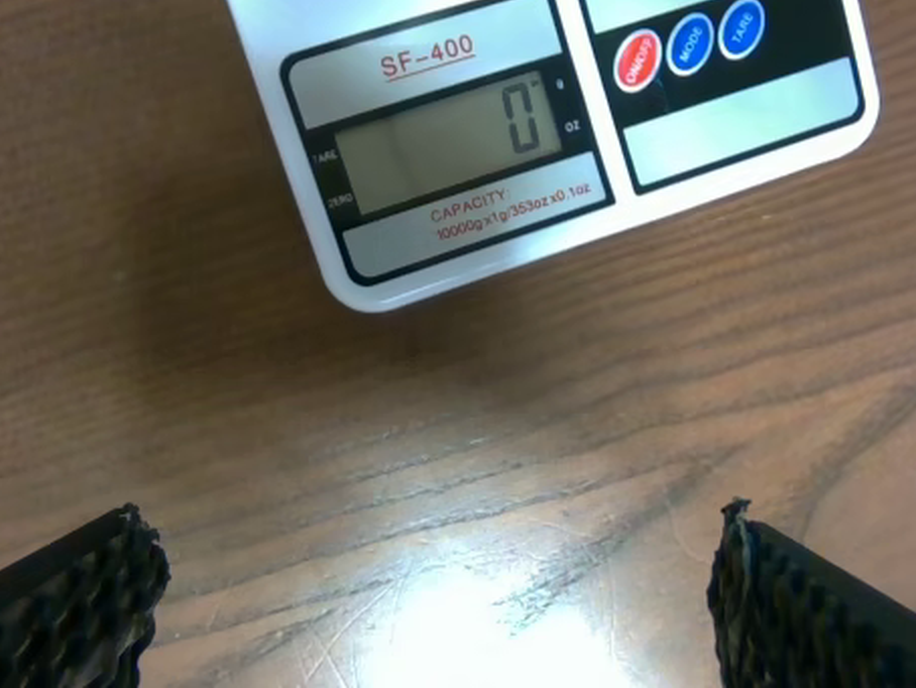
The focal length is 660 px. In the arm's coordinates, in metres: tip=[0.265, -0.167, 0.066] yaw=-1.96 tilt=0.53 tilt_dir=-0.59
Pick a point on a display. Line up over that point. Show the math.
Display: pixel (481, 132)
Spot straight below the gripper: (405, 476)
Offset right in the image ≈ 0.016 m
Offset up in the image ≈ 0.083 m
Image right, in the arm's axes = (cos(yaw), sin(yaw)) = (cos(-1.96), sin(-1.96)) = (-0.379, -0.925)
Image up, in the arm's axes = (-sin(yaw), cos(yaw)) = (0.925, -0.379)
Move = offset right × image right + offset up × image up = 0.016 × (-0.379, -0.925) + 0.083 × (0.925, -0.379) = (0.071, -0.046) m
Goal = tip + move = (0.265, -0.167) + (0.071, -0.046) = (0.336, -0.213) m
Distance to move = √(0.071² + (-0.046)²) = 0.085 m
Lined up before moving (within 0.02 m)? 0.085 ≥ 0.02, so no
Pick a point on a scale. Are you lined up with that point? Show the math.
Scale: pixel (525, 103)
Spot straight below the gripper: (405, 476)
Offset right in the image ≈ 0.027 m
Offset up in the image ≈ 0.091 m
Image right, in the arm's axes = (cos(yaw), sin(yaw)) = (cos(-1.96), sin(-1.96)) = (-0.379, -0.925)
Image up, in the arm's axes = (-sin(yaw), cos(yaw)) = (0.925, -0.379)
Move = offset right × image right + offset up × image up = 0.027 × (-0.379, -0.925) + 0.091 × (0.925, -0.379) = (0.074, -0.059) m
Goal = tip + move = (0.265, -0.167) + (0.074, -0.059) = (0.339, -0.226) m
Distance to move = √(0.074² + (-0.059)²) = 0.095 m
Lined up (within 0.02 m)? 0.095 ≥ 0.02, so no
